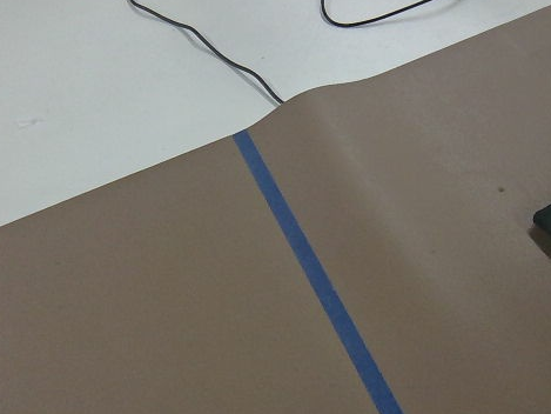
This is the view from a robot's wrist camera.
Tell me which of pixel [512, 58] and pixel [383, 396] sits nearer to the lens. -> pixel [383, 396]
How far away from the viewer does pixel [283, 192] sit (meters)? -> about 0.330 metres
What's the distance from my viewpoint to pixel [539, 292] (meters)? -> about 0.277 metres
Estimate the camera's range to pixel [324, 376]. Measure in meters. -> about 0.268 metres
